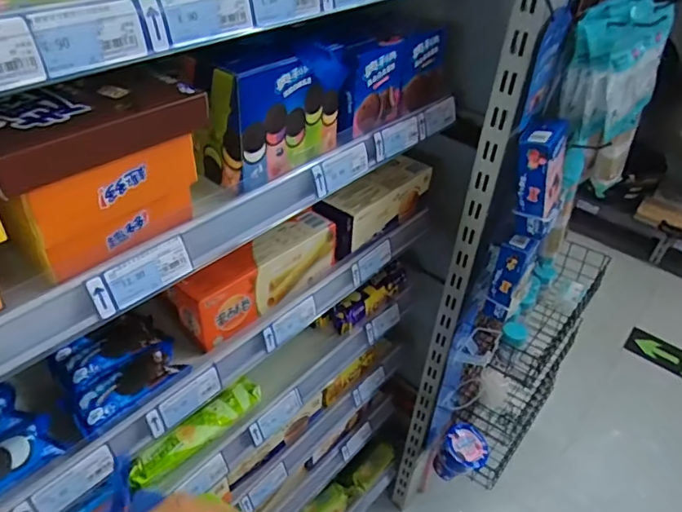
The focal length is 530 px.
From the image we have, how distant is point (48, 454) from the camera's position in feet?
1.658

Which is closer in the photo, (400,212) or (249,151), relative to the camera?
(249,151)

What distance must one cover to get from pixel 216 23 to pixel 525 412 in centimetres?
128.0

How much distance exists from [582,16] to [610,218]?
172.4 centimetres

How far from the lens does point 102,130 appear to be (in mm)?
362

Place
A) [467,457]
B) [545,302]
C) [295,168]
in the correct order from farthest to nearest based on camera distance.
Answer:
[545,302] > [467,457] > [295,168]

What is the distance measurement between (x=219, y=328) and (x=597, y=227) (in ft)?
7.036

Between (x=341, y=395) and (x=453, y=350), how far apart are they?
0.238m

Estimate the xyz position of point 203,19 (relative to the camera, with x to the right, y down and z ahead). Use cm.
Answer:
(-10.1, -17.5, 38.9)

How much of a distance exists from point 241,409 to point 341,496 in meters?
0.628

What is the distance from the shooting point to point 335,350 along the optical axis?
35.70 inches

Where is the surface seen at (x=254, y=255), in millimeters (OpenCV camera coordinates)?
(-110, -1, 669)

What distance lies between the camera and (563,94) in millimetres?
756

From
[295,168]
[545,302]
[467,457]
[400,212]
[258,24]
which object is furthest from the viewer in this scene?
[545,302]

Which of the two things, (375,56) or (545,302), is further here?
(545,302)

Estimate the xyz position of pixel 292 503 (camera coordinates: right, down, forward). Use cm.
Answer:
(-10.2, 52.0, 110.8)

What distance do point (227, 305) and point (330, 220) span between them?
0.669 ft

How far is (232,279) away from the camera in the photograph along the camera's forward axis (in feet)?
2.071

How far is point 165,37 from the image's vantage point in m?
0.372

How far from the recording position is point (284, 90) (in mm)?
524

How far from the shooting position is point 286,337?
0.695 metres

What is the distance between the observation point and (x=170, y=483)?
674 mm

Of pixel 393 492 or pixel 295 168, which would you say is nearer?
pixel 295 168
